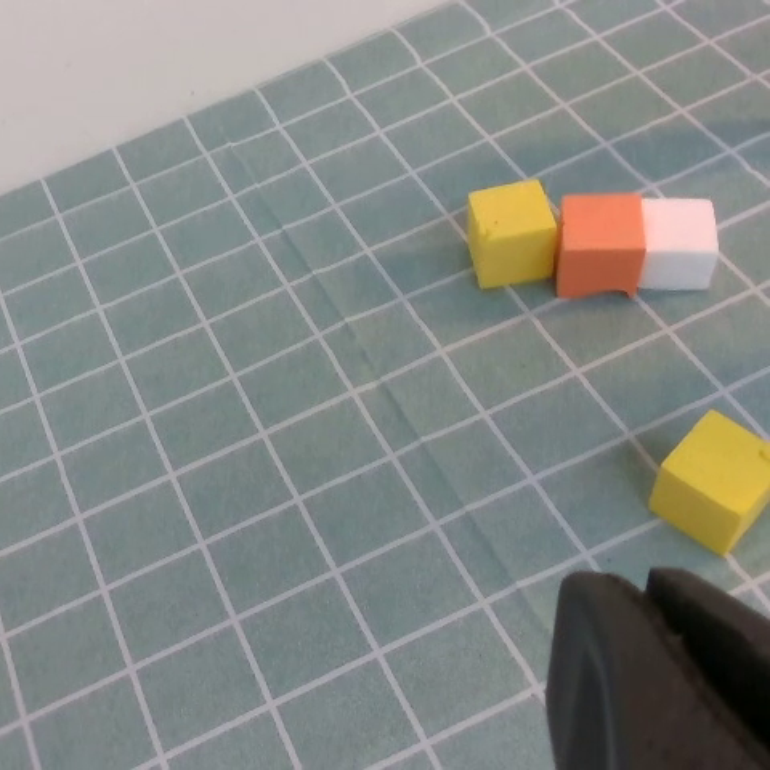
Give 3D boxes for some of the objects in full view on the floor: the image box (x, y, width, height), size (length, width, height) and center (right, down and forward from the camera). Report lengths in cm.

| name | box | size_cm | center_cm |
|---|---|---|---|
| orange cube | [557, 194, 89, 104] | [3.8, 3.7, 4.2] | [10.5, -6.6, 51.1] |
| white cube | [638, 199, 81, 91] | [3.3, 3.2, 3.4] | [14.1, -6.6, 51.2] |
| yellow cube | [468, 180, 89, 109] | [4.0, 3.4, 4.3] | [6.2, -7.3, 52.0] |

